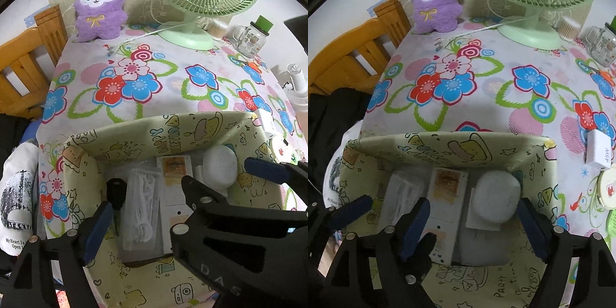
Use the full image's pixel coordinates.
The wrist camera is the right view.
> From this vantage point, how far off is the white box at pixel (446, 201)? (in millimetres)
157
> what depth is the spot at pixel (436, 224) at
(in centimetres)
15.3
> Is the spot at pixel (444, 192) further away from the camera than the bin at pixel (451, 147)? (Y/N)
Y
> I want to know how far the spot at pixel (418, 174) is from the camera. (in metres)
0.174
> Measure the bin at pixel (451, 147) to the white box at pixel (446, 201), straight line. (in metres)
0.075
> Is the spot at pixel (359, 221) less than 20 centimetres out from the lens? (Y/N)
Y
